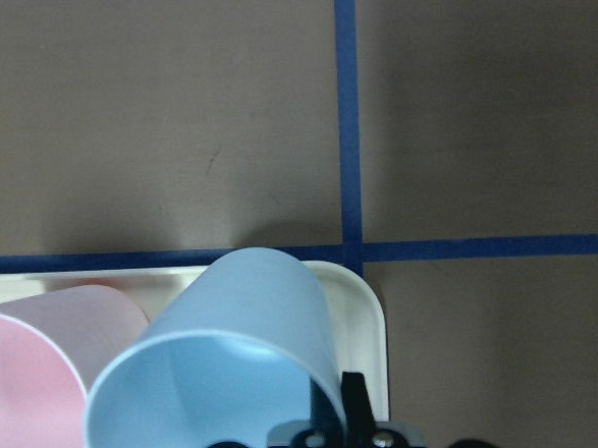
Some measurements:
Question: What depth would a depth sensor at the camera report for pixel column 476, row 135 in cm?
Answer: 24.6

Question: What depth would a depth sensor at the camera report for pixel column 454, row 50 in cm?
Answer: 24.1

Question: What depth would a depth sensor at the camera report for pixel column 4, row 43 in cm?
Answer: 26.0

